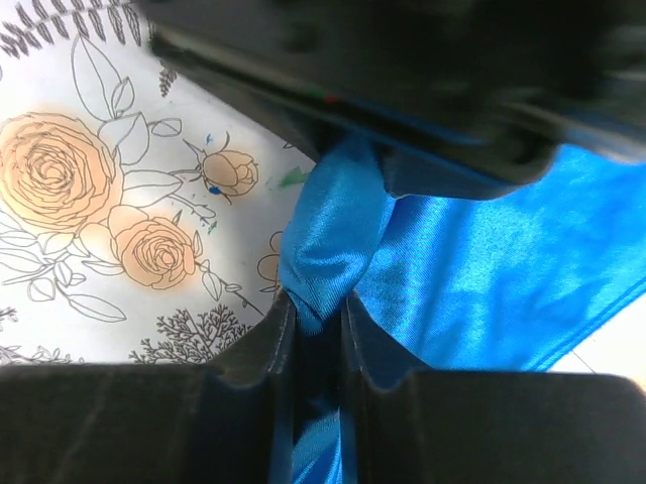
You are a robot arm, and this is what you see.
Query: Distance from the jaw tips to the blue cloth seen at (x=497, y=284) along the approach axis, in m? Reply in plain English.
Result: The forward offset of the blue cloth seen at (x=497, y=284) from the gripper's fingertips along the tool axis is 0.015 m.
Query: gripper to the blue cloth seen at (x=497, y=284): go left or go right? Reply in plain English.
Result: In the photo, the blue cloth seen at (x=497, y=284) is found to the right of the gripper.
